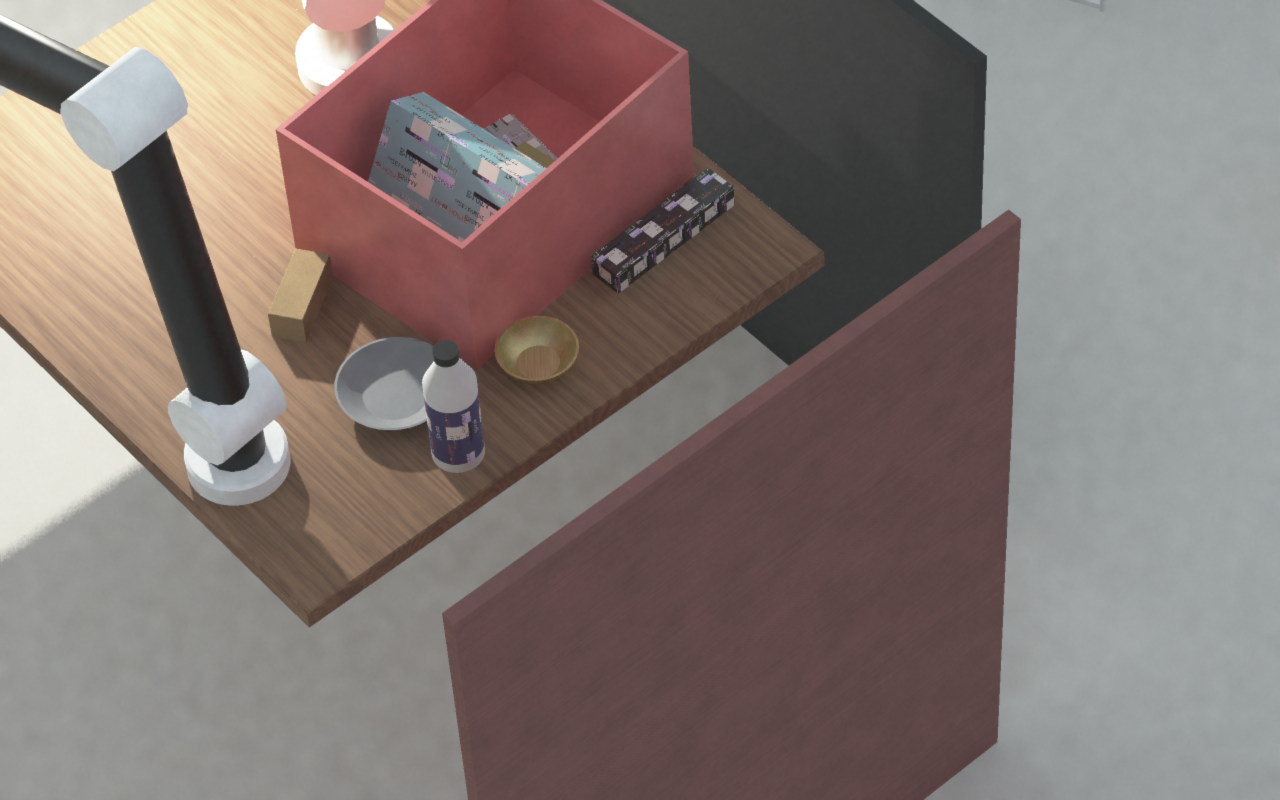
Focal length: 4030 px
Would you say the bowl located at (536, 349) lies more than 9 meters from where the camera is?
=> nope
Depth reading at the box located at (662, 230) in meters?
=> 4.87
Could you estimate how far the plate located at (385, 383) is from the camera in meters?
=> 4.79
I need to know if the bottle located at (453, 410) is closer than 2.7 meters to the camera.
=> nope
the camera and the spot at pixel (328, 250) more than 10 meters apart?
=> nope
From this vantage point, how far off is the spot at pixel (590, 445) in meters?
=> 5.65
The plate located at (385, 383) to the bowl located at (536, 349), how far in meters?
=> 0.18
